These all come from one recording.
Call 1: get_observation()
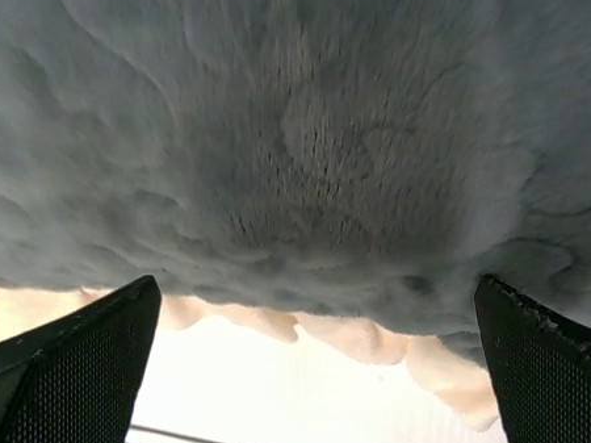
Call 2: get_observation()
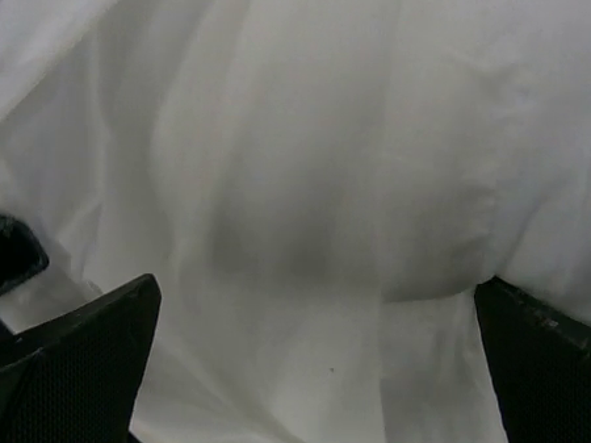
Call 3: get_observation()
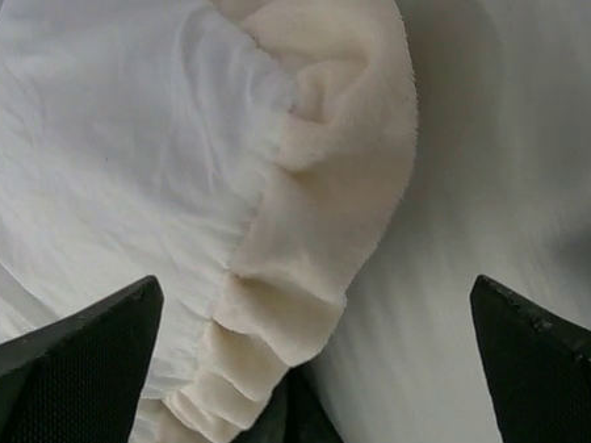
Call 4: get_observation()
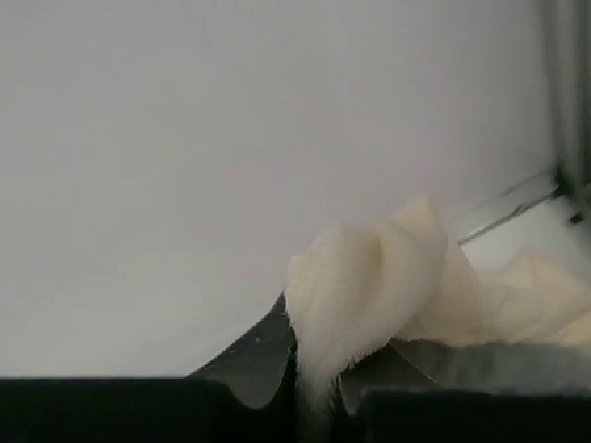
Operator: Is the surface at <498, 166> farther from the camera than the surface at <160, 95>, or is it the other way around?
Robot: The surface at <498, 166>.
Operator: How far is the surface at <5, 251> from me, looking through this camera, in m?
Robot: Roughly 0.346 m.
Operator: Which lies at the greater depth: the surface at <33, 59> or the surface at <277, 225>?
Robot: The surface at <277, 225>.
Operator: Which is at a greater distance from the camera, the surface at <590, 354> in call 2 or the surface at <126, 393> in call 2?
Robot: The surface at <126, 393> in call 2.
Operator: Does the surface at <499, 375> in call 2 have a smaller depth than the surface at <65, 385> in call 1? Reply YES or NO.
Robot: NO.
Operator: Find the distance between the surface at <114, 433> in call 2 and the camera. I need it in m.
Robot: Roughly 0.121 m.
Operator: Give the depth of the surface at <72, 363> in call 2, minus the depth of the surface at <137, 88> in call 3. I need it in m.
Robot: -0.116 m.
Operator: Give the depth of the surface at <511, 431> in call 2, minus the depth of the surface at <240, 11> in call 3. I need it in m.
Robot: -0.087 m.
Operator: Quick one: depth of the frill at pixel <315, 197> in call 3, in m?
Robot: Roughly 0.178 m.
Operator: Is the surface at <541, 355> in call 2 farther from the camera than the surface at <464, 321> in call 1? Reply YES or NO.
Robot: NO.
